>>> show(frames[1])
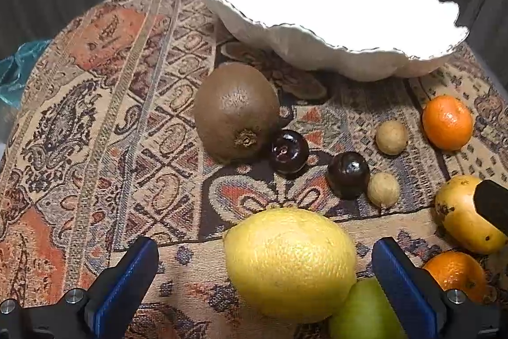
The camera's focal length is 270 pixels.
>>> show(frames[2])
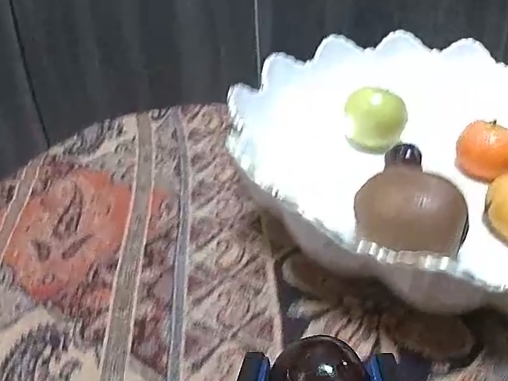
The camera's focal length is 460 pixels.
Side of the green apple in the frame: right.
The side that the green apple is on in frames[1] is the right.
